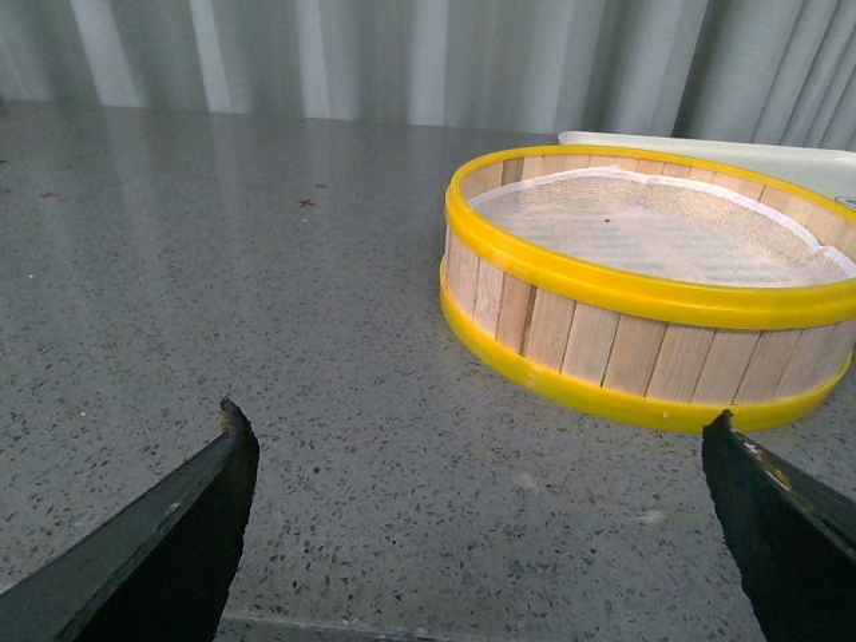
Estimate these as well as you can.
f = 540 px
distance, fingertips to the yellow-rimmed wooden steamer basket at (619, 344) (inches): 5.0
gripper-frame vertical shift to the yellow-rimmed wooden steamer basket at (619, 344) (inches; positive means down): 1.7
